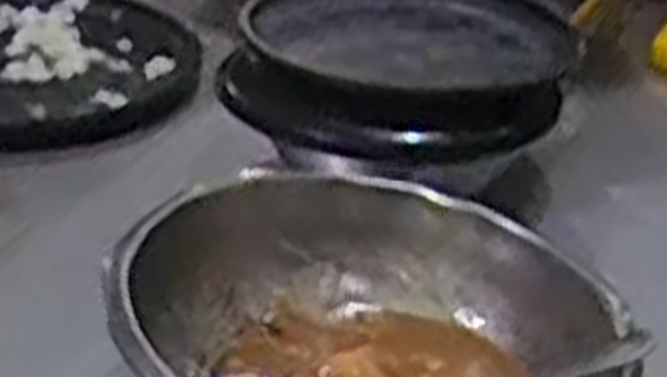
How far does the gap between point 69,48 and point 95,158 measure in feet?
1.662

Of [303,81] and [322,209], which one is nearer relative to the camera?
[322,209]

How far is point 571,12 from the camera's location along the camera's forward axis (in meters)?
1.441

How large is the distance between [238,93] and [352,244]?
236mm

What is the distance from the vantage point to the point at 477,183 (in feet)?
3.791

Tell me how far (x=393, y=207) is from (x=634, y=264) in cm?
25.2

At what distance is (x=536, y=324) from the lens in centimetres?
93.4

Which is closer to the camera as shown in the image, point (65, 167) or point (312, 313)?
point (312, 313)

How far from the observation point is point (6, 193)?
46.86 inches

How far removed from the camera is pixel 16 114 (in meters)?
1.471

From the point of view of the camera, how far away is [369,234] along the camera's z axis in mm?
986

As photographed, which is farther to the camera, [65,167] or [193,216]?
[65,167]

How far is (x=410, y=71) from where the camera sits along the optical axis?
111.9cm

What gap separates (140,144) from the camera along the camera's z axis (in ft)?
3.899

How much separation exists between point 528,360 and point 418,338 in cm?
7.1

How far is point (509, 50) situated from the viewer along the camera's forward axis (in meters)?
1.124

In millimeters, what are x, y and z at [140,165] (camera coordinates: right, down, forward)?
(-152, -18, 1188)

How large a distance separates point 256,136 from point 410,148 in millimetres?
121

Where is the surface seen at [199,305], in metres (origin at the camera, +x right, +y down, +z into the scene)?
(-0.085, 0.074, 0.953)

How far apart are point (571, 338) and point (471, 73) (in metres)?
0.271

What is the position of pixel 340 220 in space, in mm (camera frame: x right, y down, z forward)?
(5, 21, 992)
